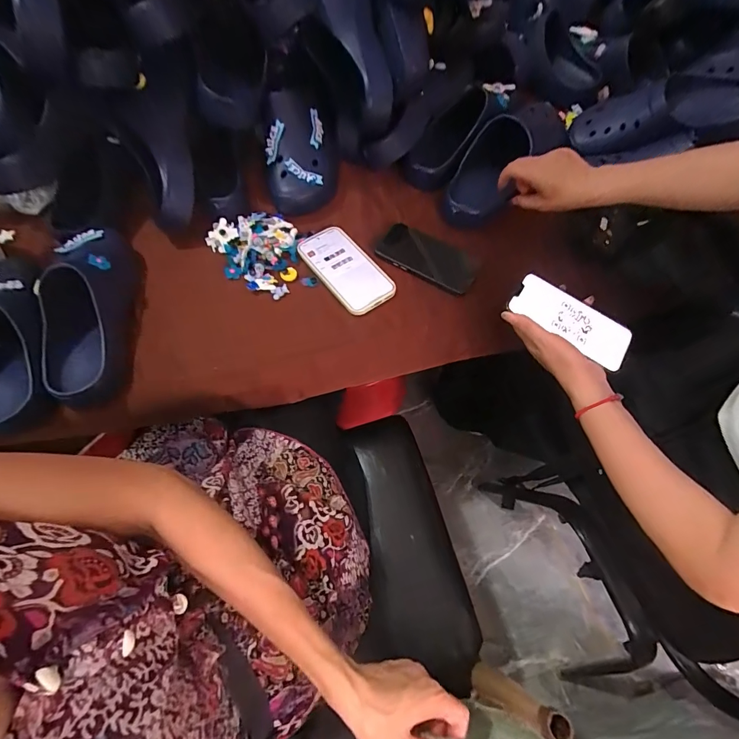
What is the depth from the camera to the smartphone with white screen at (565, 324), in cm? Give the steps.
Edges: (520, 290), (625, 354)
True size parallel to the image plane ≈ 15.9 cm
Size in pixels = √((625 - 520)² + (354 - 290)²) = 123 px
Focal length ≈ 400 px
Distance = focal length × true size / size in pixels = 400 × 15.9 / 123 = 51.7 cm
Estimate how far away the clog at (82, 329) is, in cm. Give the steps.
Edges: (88, 228), (88, 406)
True size parallel to the image plane ≈ 24.1 cm
Size in pixels = 406 - 228 = 178 px
Distance = focal length × true size / size in pixels = 400 × 24.1 / 178 = 54.2 cm
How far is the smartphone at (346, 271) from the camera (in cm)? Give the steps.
Edges: (314, 234), (380, 305)
True size parallel to the image plane ≈ 14.7 cm
Size in pixels = √((380 - 314)² + (305 - 234)²) = 97 px
Distance = focal length × true size / size in pixels = 400 × 14.7 / 97 = 60.6 cm
